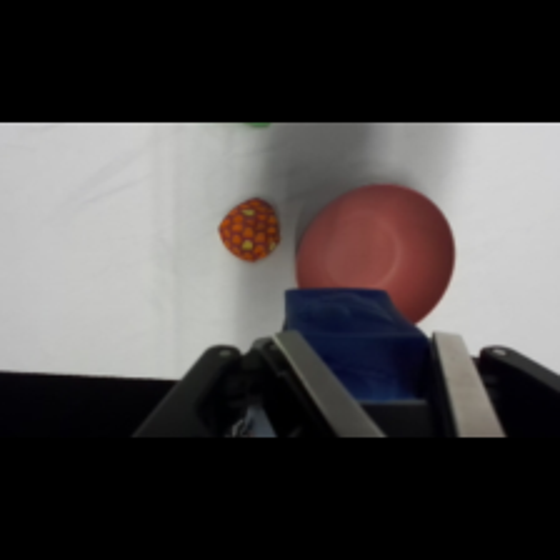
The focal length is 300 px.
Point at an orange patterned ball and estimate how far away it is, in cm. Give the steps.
Pixel: (251, 231)
Endpoints: (231, 251), (273, 208)
Span in the image = √((273 - 231)² + (251 - 208)²) = 60 px
Actual span ≈ 6.8 cm
Distance = focal length × actual span / span in the image = 300 × 6.8 / 60 = 34.0 cm
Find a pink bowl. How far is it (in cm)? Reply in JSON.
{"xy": [378, 248], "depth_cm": 38.8}
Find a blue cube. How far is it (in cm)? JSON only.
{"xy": [353, 341], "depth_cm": 11.8}
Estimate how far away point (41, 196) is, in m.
0.36
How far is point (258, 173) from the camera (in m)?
0.36
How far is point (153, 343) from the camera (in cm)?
42.2
